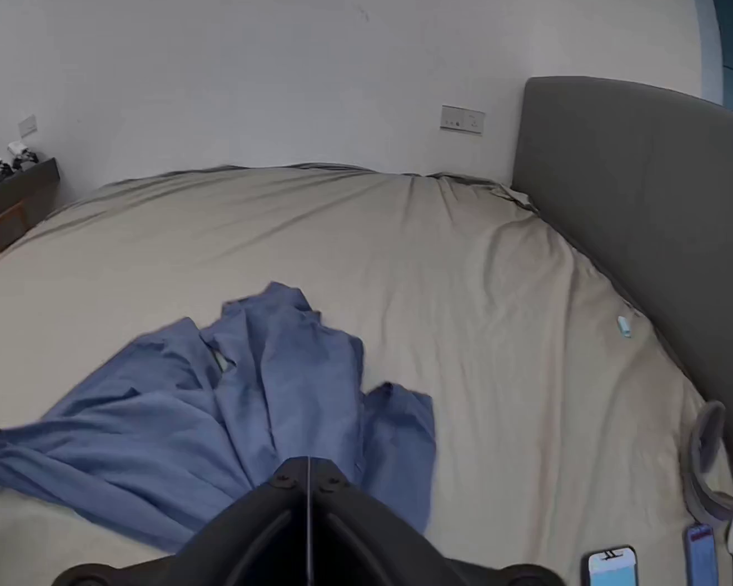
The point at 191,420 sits 27.8 cm from the camera.
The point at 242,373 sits 31.5 cm from the camera.
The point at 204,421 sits 28.0 cm from the camera.
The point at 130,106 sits 99.6 cm from the camera.
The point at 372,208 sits 85.1 cm from the camera.
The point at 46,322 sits 36.6 cm from the camera.
